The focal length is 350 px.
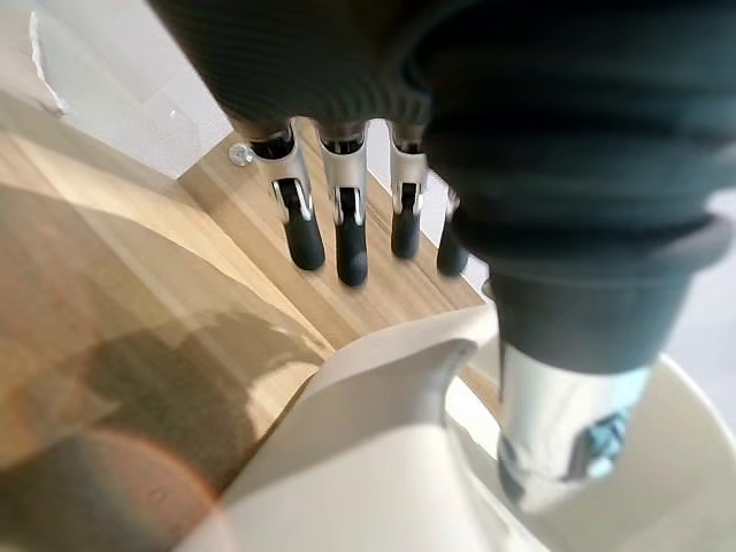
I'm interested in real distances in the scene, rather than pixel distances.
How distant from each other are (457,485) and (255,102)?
8.2 cm

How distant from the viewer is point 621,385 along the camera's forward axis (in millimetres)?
57

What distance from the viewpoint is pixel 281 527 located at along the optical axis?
4.6cm

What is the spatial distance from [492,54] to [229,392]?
0.060 meters

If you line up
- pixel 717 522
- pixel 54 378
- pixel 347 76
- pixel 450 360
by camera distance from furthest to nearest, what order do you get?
pixel 717 522
pixel 450 360
pixel 347 76
pixel 54 378

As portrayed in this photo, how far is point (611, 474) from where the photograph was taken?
142 mm

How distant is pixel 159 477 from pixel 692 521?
18.7cm

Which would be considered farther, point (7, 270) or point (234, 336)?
point (234, 336)

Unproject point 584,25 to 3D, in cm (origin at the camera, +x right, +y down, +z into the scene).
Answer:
(2.2, -2.8, 3.7)

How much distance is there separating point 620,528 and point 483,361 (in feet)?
0.303

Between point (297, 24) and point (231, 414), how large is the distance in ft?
0.191

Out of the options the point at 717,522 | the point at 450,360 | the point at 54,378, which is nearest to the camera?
the point at 54,378

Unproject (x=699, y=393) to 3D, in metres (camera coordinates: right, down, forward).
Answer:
(0.097, 0.033, 0.104)

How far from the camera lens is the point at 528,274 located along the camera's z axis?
0.051 metres

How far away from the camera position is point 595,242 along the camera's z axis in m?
0.046

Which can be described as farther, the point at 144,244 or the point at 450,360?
the point at 450,360

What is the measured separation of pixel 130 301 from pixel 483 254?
5.1 centimetres

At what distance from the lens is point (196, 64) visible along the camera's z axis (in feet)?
0.212

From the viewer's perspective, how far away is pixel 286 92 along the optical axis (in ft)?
0.221

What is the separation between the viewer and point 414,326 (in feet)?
0.367

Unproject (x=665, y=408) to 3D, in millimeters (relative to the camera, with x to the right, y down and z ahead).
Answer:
(118, 51, 142)

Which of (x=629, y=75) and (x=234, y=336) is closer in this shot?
(x=629, y=75)

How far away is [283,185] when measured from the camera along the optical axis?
4.45 inches
